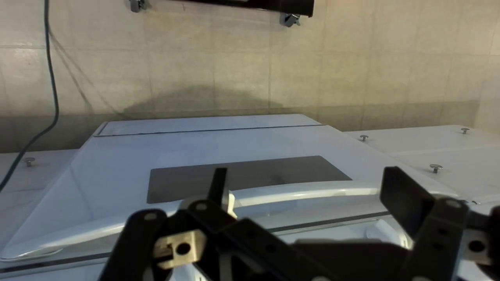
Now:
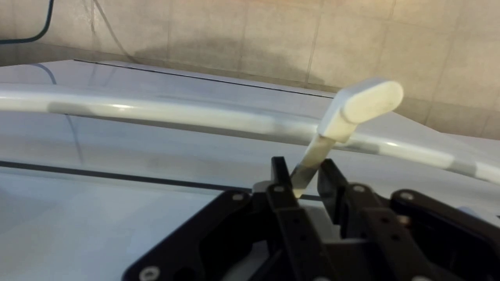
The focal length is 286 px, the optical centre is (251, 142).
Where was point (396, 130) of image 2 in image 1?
[345, 153]
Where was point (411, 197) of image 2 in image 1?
on the gripper
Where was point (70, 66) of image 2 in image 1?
[103, 146]
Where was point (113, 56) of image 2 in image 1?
[105, 116]
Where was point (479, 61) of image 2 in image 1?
[390, 70]
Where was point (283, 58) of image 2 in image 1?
[248, 92]
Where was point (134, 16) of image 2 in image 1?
[119, 80]
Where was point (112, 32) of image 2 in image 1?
[101, 97]
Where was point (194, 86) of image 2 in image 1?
[203, 145]
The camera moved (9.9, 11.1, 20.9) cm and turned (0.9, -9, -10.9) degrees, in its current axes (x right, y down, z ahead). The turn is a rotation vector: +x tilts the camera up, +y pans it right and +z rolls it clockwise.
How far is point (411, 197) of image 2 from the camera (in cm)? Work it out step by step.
Same point in image 1: it moves with the camera, so can't triangulate
Estimated depth ≈ 11.7 cm
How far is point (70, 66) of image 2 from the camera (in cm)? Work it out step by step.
Same point in image 1: (103, 146)
Lens distortion: small
Without the rotation = (103, 146) rotated by (-0.9, 9, 10.9) degrees = (157, 128)
Shift in x = 157 - 70 = 87 px
Pixels from centre = 157 - 251 = -94 px
Depth = (focal length · move right - pixels from centre · move ahead) / shift = (286 · 9.9 - (-94) · 20.9) / 87 = (2831.4 - (-1964.6)) / 87 = 4796 / 87 = 55.1 cm
